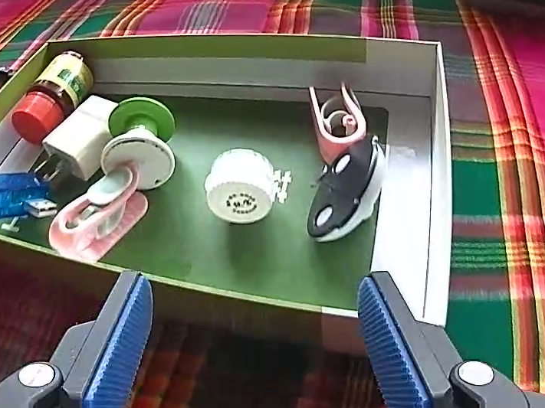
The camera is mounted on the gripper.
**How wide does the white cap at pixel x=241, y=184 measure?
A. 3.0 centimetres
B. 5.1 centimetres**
A

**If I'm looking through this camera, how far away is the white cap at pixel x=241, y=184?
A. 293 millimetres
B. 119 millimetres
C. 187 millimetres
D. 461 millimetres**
C

